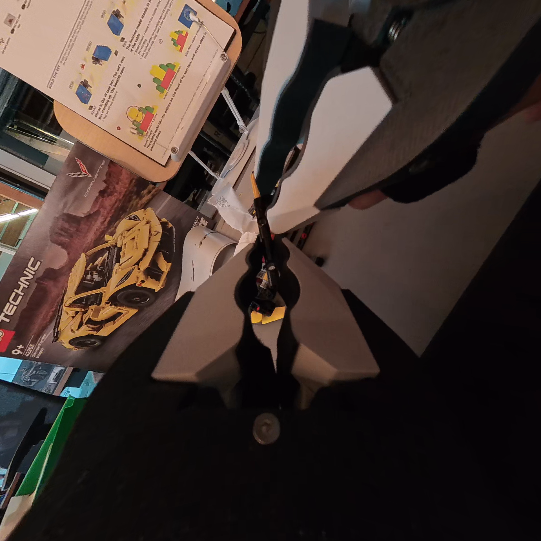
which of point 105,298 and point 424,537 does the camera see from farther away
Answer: Point 105,298.
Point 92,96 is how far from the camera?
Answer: 418 millimeters.
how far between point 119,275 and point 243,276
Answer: 436 millimeters.
